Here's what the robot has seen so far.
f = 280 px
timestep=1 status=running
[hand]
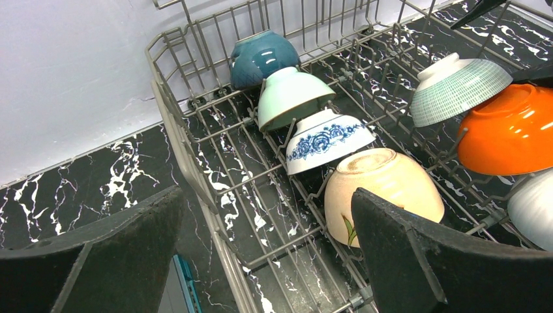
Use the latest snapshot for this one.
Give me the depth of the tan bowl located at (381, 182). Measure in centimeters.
About 24.9 centimeters.
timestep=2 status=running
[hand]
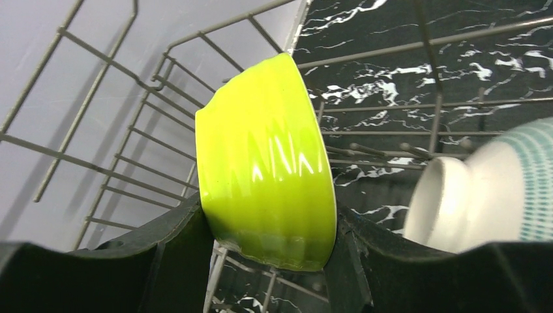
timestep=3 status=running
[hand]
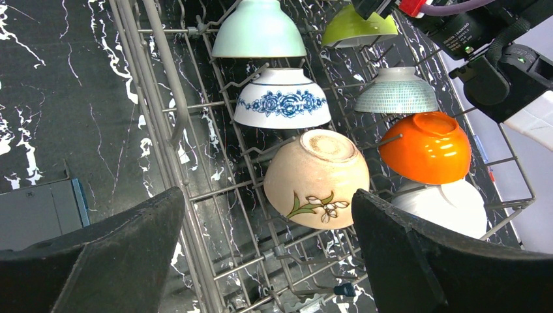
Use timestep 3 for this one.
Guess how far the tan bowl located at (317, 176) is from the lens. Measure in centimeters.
About 26.3 centimeters.
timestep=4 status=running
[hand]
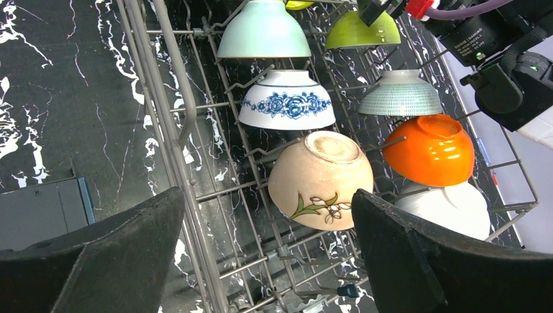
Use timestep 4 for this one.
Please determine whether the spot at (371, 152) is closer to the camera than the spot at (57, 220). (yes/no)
No.
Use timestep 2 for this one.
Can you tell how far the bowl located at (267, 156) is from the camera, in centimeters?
About 9.5 centimeters.
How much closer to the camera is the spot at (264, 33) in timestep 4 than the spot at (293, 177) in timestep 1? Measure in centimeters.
10.3 centimeters.
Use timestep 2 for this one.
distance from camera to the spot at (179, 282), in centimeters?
About 8.5 centimeters.
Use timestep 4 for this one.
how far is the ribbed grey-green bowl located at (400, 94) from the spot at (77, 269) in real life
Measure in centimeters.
About 38.0 centimeters.
